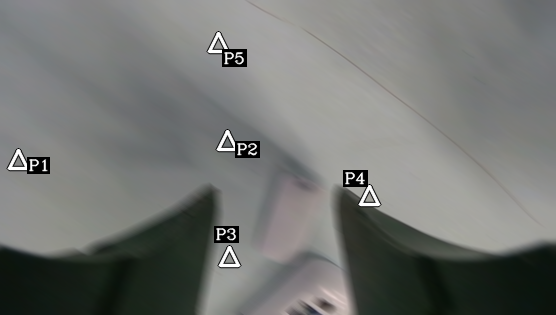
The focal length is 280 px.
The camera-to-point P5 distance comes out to 143 mm.
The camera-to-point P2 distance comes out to 159 mm.
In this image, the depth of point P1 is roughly 163 mm.
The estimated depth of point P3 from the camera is 183 mm.
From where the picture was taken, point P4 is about 169 mm away.
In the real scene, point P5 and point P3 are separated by 129 mm, point to point.
